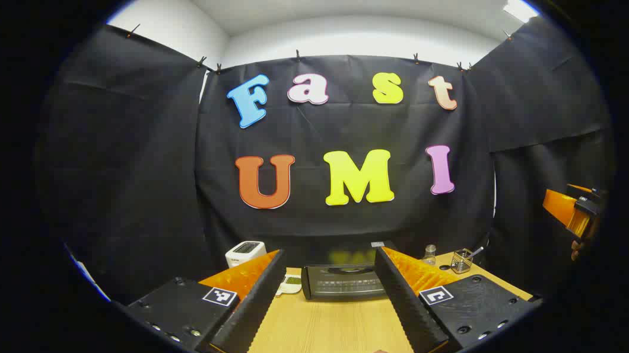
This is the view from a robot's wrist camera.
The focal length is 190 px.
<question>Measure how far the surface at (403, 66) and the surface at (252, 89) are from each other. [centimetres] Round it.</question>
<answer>93</answer>
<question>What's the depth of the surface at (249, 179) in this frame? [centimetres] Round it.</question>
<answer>89</answer>
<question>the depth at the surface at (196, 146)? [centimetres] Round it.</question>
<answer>83</answer>
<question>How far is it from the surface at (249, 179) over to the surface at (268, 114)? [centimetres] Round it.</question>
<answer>40</answer>
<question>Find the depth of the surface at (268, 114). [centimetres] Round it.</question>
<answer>93</answer>
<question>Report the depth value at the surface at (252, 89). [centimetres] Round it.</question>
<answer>95</answer>
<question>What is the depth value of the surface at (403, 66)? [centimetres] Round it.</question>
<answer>89</answer>
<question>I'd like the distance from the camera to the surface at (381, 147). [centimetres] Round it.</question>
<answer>88</answer>
